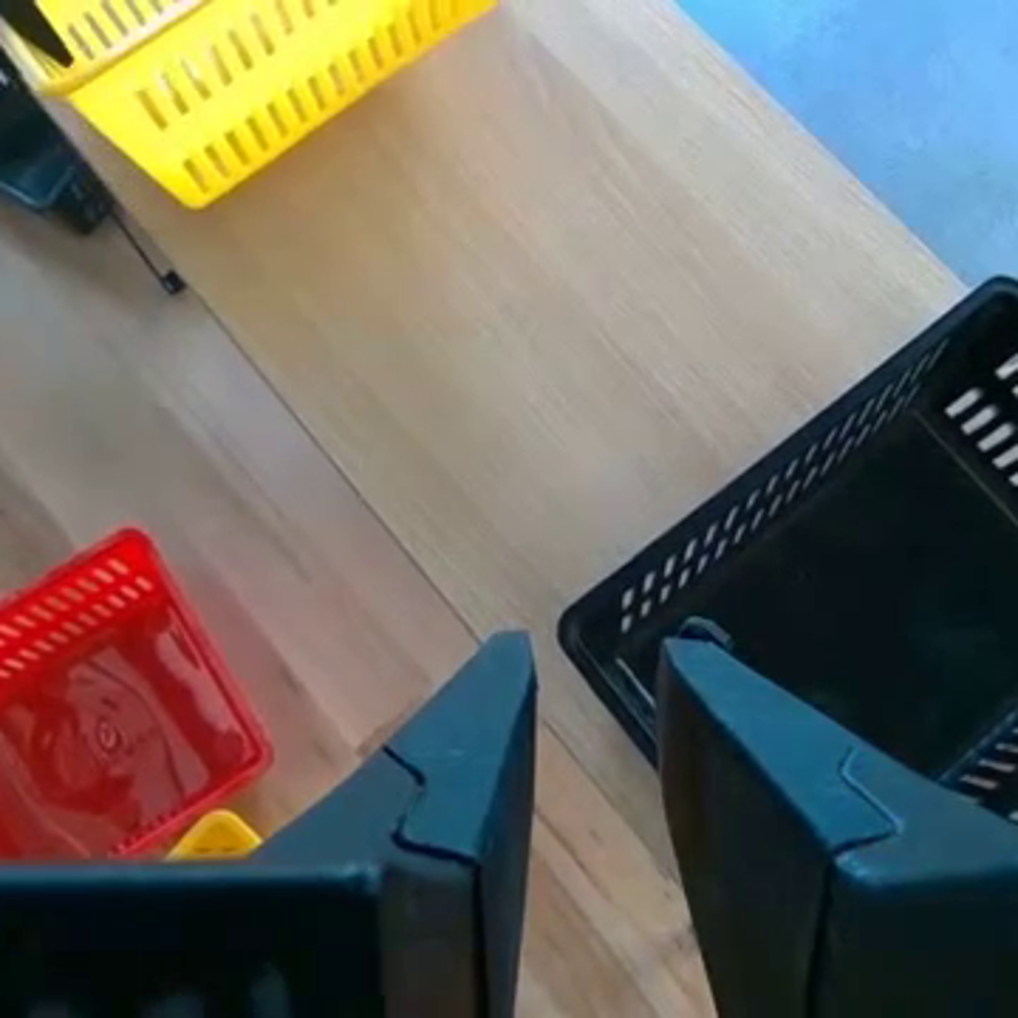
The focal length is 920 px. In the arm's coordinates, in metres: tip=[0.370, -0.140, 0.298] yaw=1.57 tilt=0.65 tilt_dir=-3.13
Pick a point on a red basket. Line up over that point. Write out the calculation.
Red basket: pixel (55, 736)
Spot straight below the gripper: (543, 750)
Error right in the image: about -0.214 m
Error up in the image: about 0.004 m
Image right, in the arm's axes = (cos(yaw), sin(yaw)) = (cos(1.57), sin(1.57)) = (0.001, 1.000)
Image up, in the arm's axes = (-sin(yaw), cos(yaw)) = (-1.000, 0.001)
Move = error right * image right + error up * image up = -0.214 * (0.001, 1.000) + 0.004 * (-1.000, 0.001) = (-0.004, -0.214) m
Goal = tip + move = (0.370, -0.140) + (-0.004, -0.214) = (0.366, -0.354) m
Length of the move = sqrt((-0.004)^2 + (-0.214)^2) = 0.214 m
Lined up already (within 0.02 m)? 0.214 >= 0.02, so no
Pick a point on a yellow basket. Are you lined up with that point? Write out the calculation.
Yellow basket: pixel (205, 80)
Spot straight below the gripper: (543, 750)
Error right in the image: about -0.097 m
Error up in the image: about 0.172 m
Image right, in the arm's axes = (cos(yaw), sin(yaw)) = (cos(1.57), sin(1.57)) = (0.001, 1.000)
Image up, in the arm's axes = (-sin(yaw), cos(yaw)) = (-1.000, 0.001)
Move = error right * image right + error up * image up = -0.097 * (0.001, 1.000) + 0.172 * (-1.000, 0.001) = (-0.172, -0.097) m
Goal = tip + move = (0.370, -0.140) + (-0.172, -0.097) = (0.198, -0.237) m
Length of the move = sqrt((-0.172)^2 + (-0.097)^2) = 0.197 m
Lined up (within 0.02 m)? 0.197 >= 0.02, so no
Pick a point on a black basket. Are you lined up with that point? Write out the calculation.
Black basket: pixel (979, 564)
Spot straight below the gripper: (543, 750)
Error right in the image: about 0.130 m
Error up in the image: about 0.050 m
Image right, in the arm's axes = (cos(yaw), sin(yaw)) = (cos(1.57), sin(1.57)) = (0.001, 1.000)
Image up, in the arm's axes = (-sin(yaw), cos(yaw)) = (-1.000, 0.001)
Move = error right * image right + error up * image up = 0.130 * (0.001, 1.000) + 0.050 * (-1.000, 0.001) = (-0.050, 0.130) m
Goal = tip + move = (0.370, -0.140) + (-0.050, 0.130) = (0.320, -0.010) m
Length of the move = sqrt((-0.050)^2 + 0.130^2) = 0.139 m
Lined up (within 0.02 m)? 0.139 >= 0.02, so no
